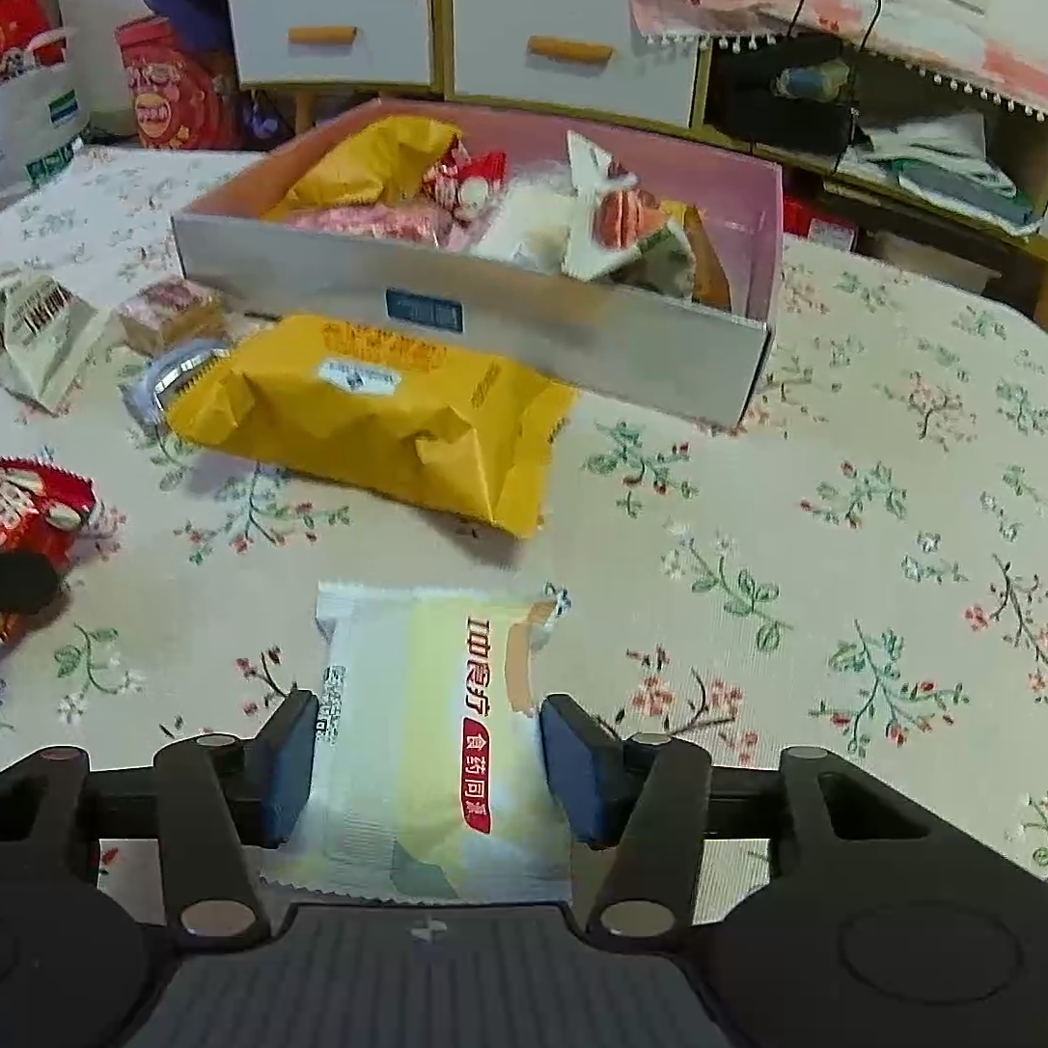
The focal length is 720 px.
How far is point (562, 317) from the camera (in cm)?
24.0
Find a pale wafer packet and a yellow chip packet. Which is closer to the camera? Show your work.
Pale wafer packet: at (431, 802), depth: about 12.5 cm
Yellow chip packet: at (410, 419), depth: about 19.4 cm
Comparison: 12.5 < 19.4
Answer: pale wafer packet
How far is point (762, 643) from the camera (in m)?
0.187
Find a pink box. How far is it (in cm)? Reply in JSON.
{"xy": [647, 349], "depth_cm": 23.6}
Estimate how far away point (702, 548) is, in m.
0.210
